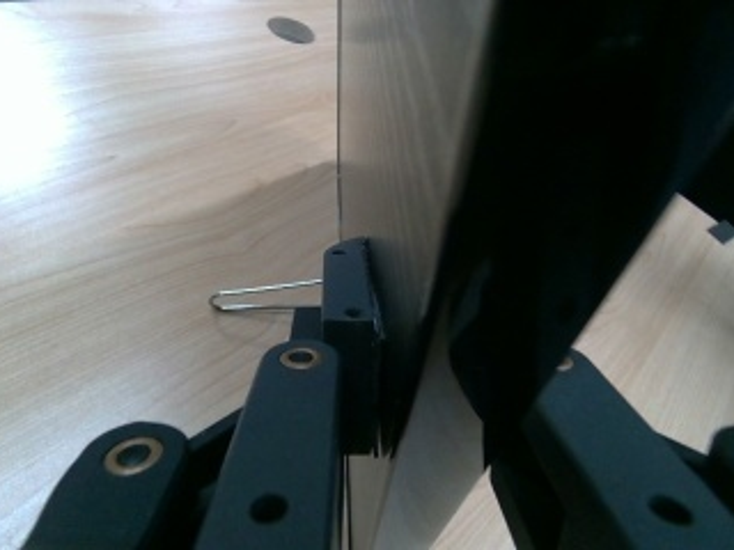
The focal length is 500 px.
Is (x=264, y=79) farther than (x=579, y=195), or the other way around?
(x=264, y=79)

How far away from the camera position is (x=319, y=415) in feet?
0.209

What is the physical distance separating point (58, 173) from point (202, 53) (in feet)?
0.611

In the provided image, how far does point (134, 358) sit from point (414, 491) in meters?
0.193

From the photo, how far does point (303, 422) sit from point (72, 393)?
7.91 inches

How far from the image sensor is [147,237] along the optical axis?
0.926 feet

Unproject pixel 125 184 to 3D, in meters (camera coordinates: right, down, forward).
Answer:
(-0.149, -0.056, 0.300)

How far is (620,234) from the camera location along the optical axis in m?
0.046

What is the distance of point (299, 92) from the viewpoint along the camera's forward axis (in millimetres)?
428

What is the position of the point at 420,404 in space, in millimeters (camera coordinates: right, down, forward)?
(7, 18, 68)

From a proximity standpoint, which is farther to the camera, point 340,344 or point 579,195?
point 340,344

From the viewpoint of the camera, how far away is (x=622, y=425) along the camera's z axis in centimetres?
6.4

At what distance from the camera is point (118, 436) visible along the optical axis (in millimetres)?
61

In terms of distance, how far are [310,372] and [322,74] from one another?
440 millimetres

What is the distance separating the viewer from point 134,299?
0.837 ft

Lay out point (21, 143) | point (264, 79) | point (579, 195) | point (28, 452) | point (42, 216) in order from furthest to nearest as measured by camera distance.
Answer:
point (264, 79), point (21, 143), point (42, 216), point (28, 452), point (579, 195)

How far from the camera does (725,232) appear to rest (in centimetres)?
53.9
